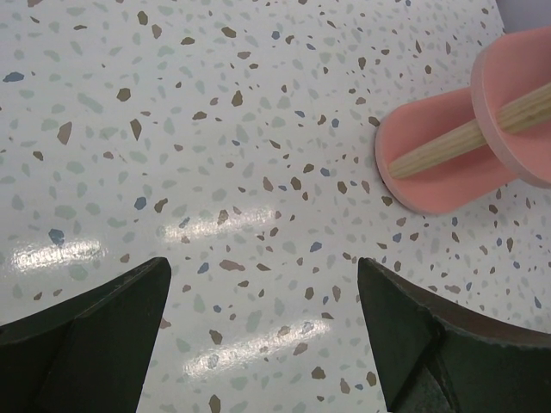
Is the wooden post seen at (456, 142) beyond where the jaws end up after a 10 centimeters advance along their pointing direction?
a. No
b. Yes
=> b
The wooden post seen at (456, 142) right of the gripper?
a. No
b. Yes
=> b
